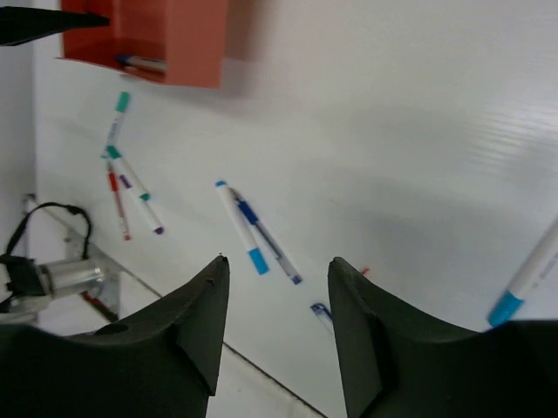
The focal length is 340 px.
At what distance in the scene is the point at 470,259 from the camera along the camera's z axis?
269mm

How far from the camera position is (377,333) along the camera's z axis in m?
0.08

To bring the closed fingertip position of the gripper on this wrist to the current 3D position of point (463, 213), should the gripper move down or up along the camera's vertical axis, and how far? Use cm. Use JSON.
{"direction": "up", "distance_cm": 2.1}

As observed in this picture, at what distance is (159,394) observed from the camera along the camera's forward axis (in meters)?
0.06

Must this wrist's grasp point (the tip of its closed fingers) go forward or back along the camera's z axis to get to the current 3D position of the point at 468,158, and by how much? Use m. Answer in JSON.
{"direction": "forward", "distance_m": 0.112}

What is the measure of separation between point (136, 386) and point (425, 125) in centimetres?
27.8

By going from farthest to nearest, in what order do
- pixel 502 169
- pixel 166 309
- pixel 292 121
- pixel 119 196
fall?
pixel 119 196, pixel 292 121, pixel 502 169, pixel 166 309

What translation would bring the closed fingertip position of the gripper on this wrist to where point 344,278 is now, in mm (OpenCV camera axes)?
(22, 0, -35)

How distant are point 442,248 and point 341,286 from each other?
19.8 centimetres

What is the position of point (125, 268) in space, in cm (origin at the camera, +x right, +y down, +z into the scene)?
(-27.3, 9.5, 58.2)

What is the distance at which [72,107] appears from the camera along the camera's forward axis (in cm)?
61.8

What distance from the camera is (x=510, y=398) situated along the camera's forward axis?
3.8 centimetres

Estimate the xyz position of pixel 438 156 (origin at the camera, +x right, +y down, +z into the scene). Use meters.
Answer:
(0.122, -0.046, 0.273)

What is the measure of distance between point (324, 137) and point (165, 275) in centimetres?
33.0

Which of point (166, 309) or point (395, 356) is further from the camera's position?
point (166, 309)

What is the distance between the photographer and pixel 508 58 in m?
0.24

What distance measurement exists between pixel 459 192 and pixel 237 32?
28.4cm

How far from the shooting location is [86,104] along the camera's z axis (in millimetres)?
586

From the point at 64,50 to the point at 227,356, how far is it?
40.2 centimetres

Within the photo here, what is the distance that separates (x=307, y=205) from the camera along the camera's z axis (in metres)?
0.35

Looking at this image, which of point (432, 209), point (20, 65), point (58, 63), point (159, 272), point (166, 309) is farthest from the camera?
point (20, 65)

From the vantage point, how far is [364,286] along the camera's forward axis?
106mm

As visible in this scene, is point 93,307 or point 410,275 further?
point 93,307

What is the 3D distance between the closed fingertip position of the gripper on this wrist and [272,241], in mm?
236

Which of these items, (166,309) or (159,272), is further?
(159,272)

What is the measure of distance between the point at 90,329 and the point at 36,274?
19.4cm

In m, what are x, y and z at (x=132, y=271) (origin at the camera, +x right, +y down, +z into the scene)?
(-0.255, 0.097, 0.568)
